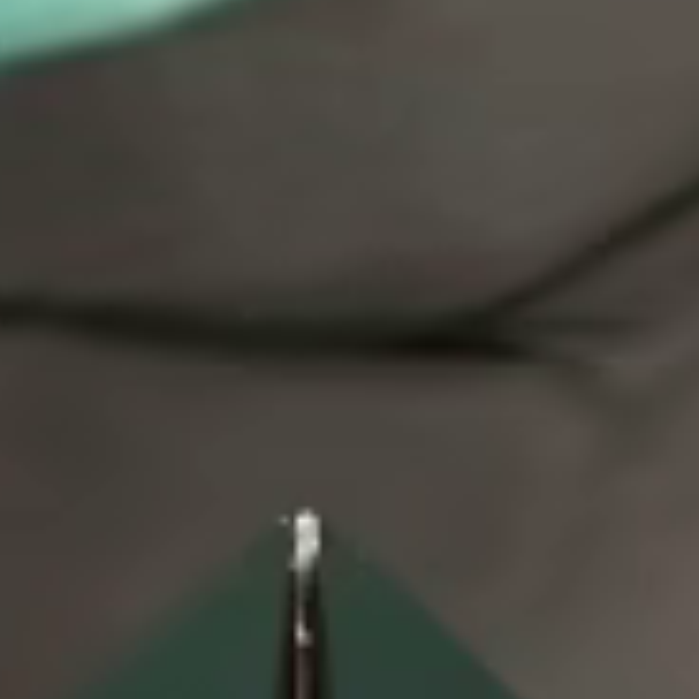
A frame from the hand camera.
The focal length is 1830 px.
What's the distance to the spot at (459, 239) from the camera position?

24.2 cm

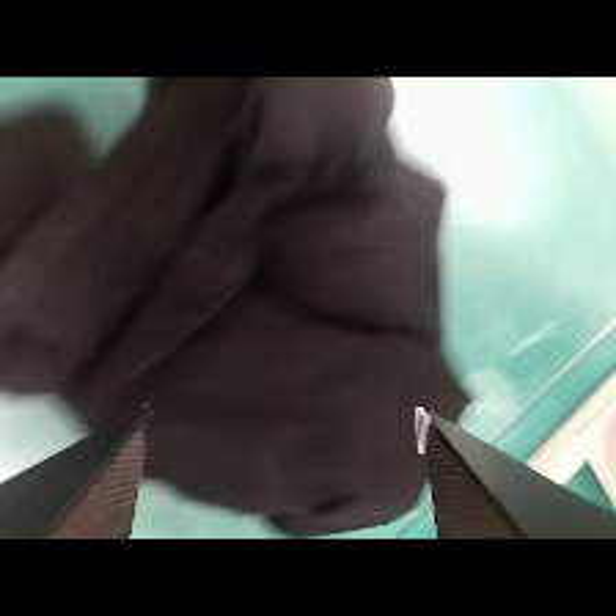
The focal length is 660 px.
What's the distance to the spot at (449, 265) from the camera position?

34.5 cm

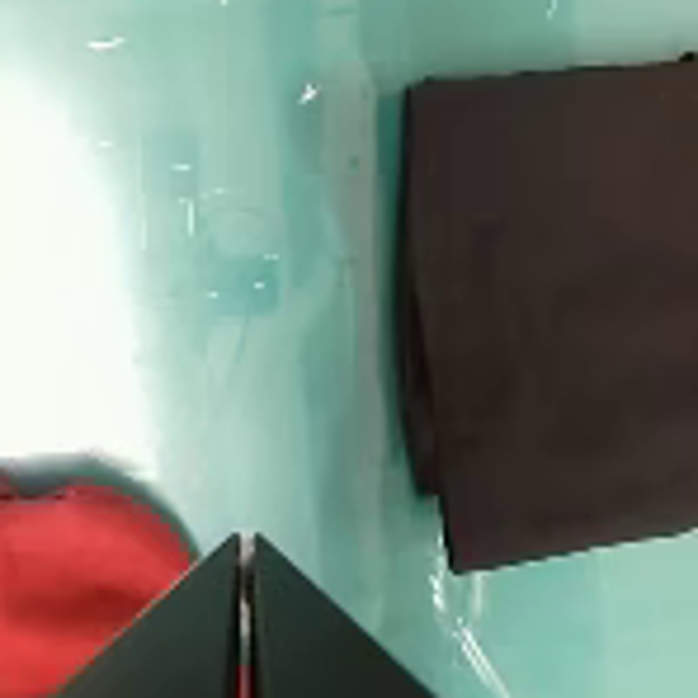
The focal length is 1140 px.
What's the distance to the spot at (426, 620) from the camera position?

38.9 cm

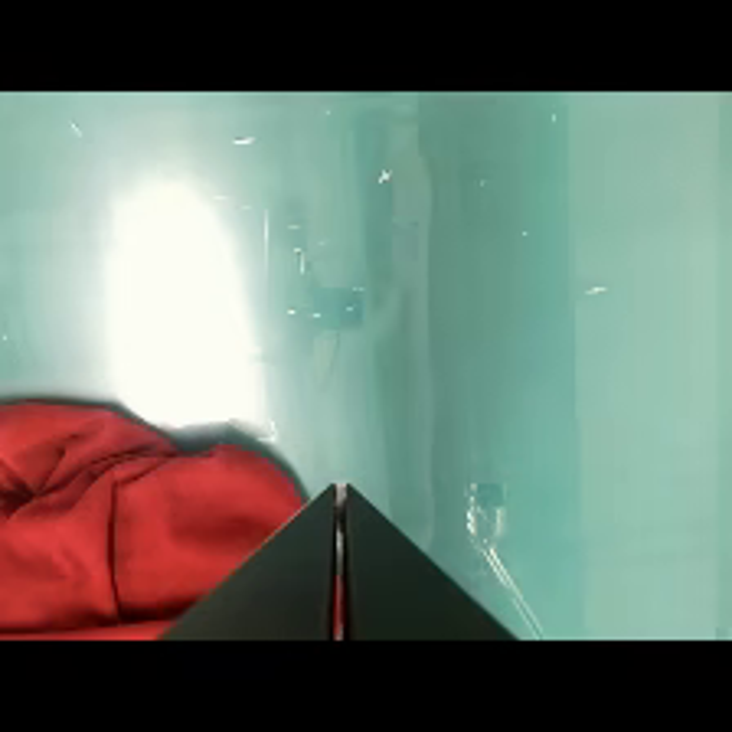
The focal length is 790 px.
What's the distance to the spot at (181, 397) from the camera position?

36.9 cm

